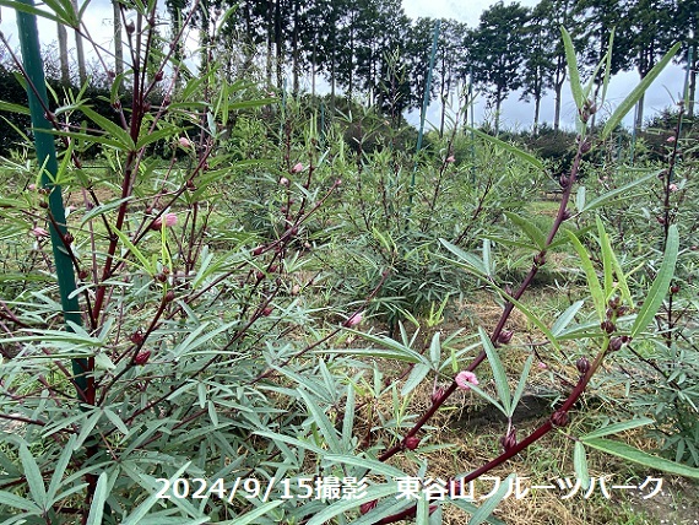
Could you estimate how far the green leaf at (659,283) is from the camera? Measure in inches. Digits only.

18

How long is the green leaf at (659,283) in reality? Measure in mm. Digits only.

110

